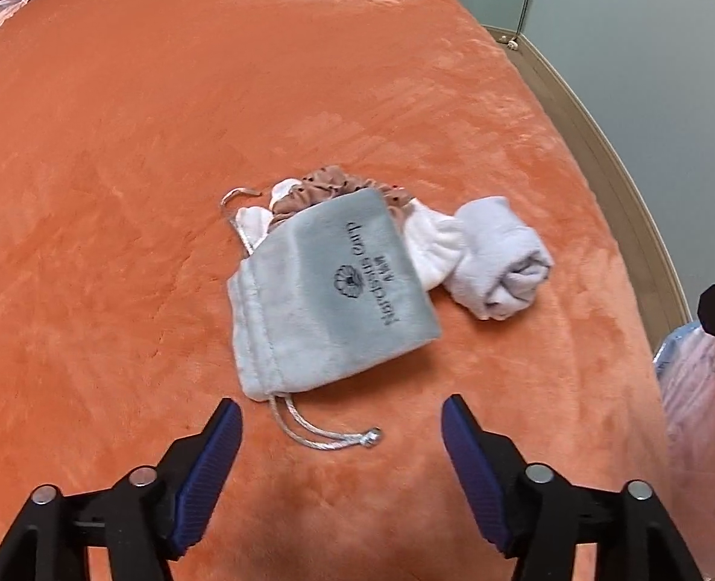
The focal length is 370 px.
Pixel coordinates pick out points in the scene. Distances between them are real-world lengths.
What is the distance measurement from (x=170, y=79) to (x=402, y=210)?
0.28 meters

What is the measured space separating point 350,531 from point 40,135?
1.422 ft

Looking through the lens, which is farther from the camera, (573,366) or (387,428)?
(573,366)

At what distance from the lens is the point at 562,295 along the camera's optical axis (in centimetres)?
21.4

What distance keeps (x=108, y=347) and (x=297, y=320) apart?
0.12m

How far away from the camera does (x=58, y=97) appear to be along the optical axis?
28.1 cm

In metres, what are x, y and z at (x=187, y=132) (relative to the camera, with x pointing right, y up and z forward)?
(-0.132, 0.126, 0.252)

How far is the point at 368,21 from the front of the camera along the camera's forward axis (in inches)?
14.54

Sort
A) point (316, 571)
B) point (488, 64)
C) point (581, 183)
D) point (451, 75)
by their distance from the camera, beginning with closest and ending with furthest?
point (316, 571), point (581, 183), point (451, 75), point (488, 64)

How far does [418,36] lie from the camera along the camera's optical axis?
361 mm

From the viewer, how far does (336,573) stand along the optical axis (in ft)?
0.44

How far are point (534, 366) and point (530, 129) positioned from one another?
0.754 feet

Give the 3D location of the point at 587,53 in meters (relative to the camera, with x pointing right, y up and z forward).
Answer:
(0.935, 0.956, 1.048)

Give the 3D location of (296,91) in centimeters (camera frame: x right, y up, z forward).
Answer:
(-5.0, 17.1, 28.3)

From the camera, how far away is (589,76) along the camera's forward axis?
42.56 inches

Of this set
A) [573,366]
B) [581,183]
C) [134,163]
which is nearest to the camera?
[573,366]

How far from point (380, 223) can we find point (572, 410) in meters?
0.15

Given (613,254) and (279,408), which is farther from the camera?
(613,254)

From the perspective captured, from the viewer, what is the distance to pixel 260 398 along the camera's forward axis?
16.6cm

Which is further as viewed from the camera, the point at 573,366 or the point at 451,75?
the point at 451,75

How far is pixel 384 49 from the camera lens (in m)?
0.33

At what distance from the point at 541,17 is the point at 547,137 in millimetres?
1675

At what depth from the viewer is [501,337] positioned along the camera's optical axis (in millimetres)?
196
